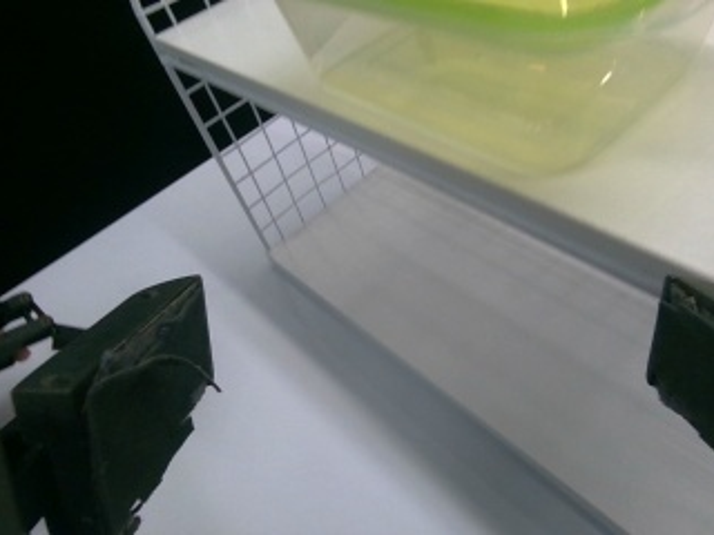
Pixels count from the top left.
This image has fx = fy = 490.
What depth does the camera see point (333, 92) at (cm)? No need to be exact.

The distance between the lens and point (333, 92) is 20 cm.

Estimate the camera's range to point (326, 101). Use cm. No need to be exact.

The distance from the camera to point (326, 101) is 19 cm.

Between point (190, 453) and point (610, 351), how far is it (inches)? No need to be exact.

Measured point to point, point (610, 351) and point (190, 453) are 11 in apart.

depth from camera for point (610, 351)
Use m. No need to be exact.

Looking through the camera, point (610, 351) is about 0.29 m away.

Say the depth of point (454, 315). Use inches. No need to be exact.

From the viewpoint of this photo, point (454, 315) is 13 in away.

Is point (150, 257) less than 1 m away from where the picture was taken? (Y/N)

Y

